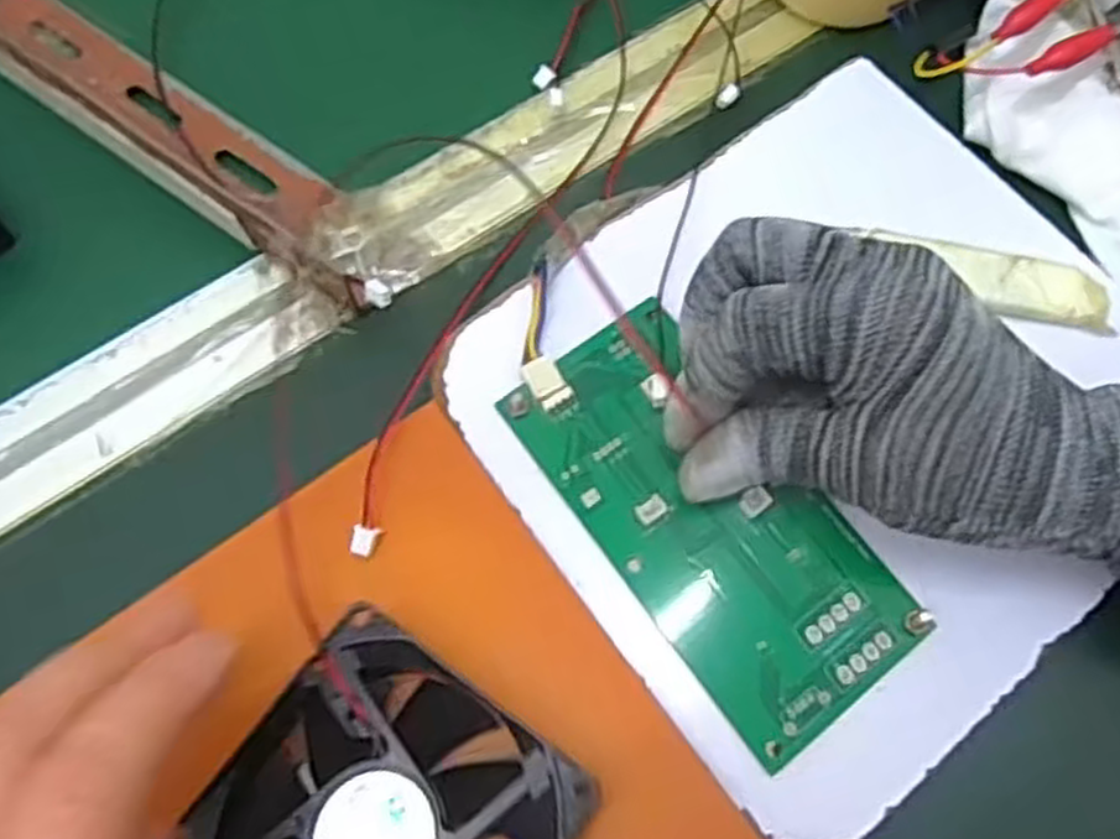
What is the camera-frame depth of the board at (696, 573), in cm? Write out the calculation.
Edges: (552, 362), (853, 702)
Real size across the view ≈ 13.8 cm
Size in the image = √((853 − 552)² + (702 − 362)²) = 454 px
Focal length ≈ 970 px
Depth = focal length × real size ÷ size in the image = 970 × 13.8 ÷ 454 = 29.5 cm
